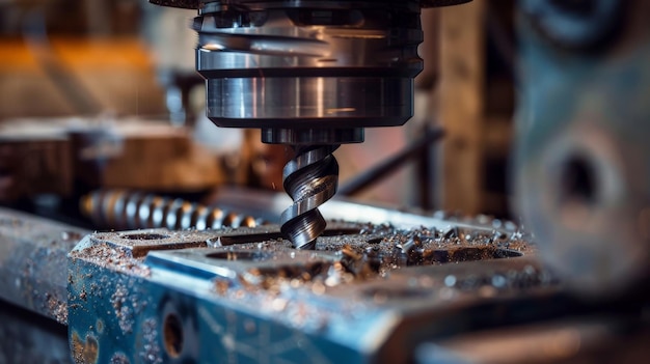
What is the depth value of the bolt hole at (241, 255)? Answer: Approximately 23.2 inches.
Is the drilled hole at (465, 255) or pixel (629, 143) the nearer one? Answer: Closer: pixel (629, 143)
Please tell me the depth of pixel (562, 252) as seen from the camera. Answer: Looks like 18.9 inches.
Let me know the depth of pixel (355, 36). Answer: About 23.7 inches from the camera.
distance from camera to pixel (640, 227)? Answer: Looks like 18.1 inches.
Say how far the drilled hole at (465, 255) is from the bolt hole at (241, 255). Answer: 4.0 inches
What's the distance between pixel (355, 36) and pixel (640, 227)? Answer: About 7.3 inches, straight-line.
